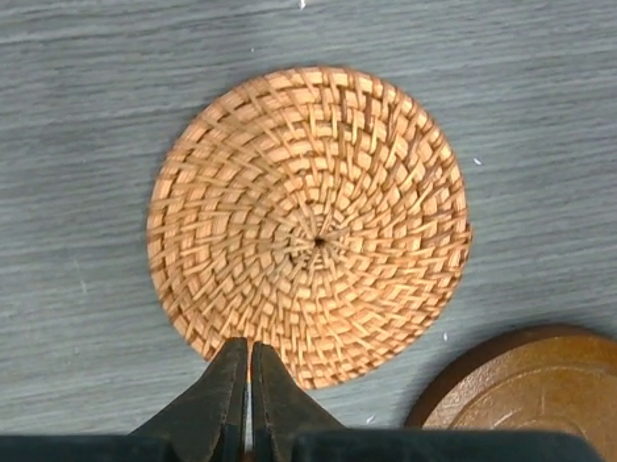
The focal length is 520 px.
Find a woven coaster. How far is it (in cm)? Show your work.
Location: (308, 234)
Edge pixels: (159, 178), (461, 269)
Size in pixels = √((461 - 159)² + (269 - 178)²) = 315 px
True size ≈ 10.5 cm
Depth = focal length · true size / size in pixels = 520 · 10.5 / 315 = 17.3 cm
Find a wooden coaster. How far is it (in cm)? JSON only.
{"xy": [565, 379], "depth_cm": 19.0}
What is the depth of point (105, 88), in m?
0.152
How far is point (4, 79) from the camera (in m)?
0.148
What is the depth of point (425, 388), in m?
0.196
